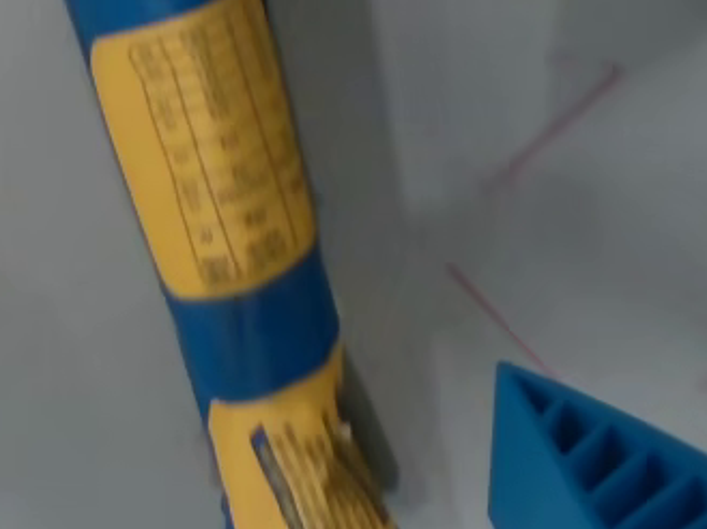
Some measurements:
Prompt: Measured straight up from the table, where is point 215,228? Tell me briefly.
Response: Its height is 34 millimeters.

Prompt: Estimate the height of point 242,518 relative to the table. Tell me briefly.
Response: It's 29 millimeters up.

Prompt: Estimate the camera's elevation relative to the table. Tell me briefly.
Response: The camera is at 254 millimeters.

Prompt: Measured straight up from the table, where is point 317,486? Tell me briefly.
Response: It's 32 millimeters up.

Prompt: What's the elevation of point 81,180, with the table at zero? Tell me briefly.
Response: Its height is 0 millimeters.

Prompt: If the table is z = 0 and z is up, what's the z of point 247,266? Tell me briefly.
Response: Its height is 34 millimeters.

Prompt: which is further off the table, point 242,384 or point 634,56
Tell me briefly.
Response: Point 242,384 is higher.

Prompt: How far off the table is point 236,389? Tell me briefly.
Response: It's 33 millimeters up.

